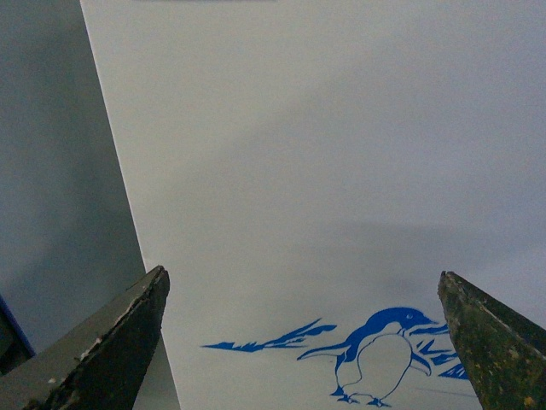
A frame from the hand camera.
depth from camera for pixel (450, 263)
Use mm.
202

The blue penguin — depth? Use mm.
248

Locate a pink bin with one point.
Not in frame

